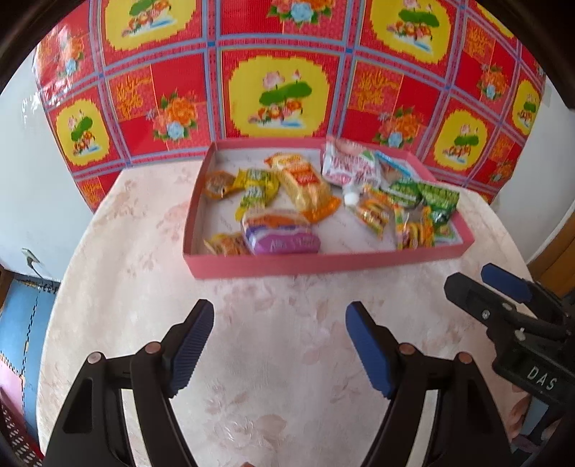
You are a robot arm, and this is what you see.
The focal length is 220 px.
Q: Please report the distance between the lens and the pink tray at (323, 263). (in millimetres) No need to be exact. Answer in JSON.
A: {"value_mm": 157}
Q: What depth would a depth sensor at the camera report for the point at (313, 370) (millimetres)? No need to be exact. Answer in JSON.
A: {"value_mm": 125}
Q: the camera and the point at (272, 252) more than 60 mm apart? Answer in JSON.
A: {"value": true}
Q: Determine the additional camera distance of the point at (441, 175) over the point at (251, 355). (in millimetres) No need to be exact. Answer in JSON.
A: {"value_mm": 156}
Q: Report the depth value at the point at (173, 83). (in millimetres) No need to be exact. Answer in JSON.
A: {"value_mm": 178}
